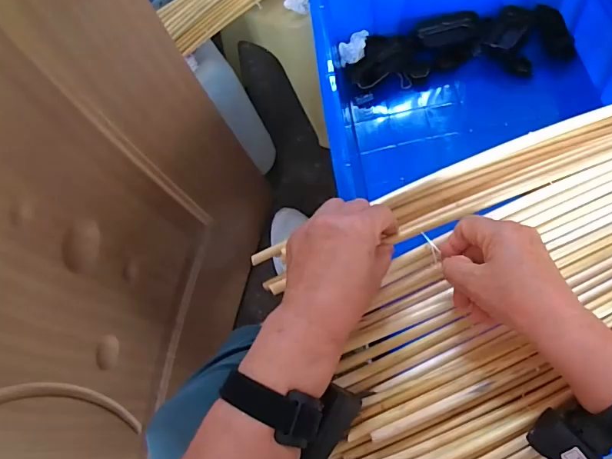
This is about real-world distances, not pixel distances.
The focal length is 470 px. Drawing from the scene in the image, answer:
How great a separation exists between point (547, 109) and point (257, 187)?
491mm

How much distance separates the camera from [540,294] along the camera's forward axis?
0.267 m

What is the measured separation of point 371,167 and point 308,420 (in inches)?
15.62

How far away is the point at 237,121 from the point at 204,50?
0.130m

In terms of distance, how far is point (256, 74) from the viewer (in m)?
1.007

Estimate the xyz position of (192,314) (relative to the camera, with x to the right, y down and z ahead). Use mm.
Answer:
(-177, 121, 700)

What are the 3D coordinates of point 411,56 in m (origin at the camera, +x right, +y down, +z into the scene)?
(0.139, -0.255, 0.651)

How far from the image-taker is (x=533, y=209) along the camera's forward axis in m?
0.376

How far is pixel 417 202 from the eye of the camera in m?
0.396

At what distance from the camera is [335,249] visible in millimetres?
318

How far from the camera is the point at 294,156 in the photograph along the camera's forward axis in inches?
36.27

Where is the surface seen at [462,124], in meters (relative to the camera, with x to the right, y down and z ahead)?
(0.205, -0.145, 0.607)

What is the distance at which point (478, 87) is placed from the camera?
619 millimetres

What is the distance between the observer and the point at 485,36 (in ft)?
2.086

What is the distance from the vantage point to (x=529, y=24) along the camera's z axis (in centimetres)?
61.7

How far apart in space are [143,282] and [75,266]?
12.1 centimetres

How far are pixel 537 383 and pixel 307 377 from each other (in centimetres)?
18.1
